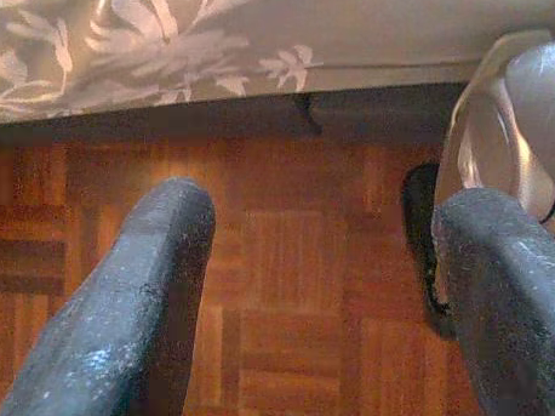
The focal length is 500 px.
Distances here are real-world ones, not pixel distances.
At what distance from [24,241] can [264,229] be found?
376 millimetres

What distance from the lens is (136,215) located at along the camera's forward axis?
85 mm

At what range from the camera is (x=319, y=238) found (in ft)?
2.192

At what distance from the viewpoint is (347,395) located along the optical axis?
67.0 centimetres

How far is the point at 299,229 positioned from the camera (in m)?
0.672

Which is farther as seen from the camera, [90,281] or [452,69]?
[452,69]

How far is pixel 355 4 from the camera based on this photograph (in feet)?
0.705

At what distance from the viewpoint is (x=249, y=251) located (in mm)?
687

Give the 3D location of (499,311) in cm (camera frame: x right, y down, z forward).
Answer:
(3.3, 1.5, 7.3)

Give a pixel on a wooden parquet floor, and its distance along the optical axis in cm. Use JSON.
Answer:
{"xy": [261, 306], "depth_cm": 68.7}

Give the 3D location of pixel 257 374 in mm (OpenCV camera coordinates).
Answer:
(-29, 230, 692)

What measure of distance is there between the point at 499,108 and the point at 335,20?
9.2 centimetres

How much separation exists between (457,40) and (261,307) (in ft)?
1.687

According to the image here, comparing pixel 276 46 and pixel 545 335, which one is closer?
pixel 545 335

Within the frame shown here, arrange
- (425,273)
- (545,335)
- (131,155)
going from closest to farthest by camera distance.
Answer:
1. (545,335)
2. (425,273)
3. (131,155)

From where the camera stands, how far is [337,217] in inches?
26.05

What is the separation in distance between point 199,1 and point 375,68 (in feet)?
0.345

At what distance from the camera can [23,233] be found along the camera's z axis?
0.754m
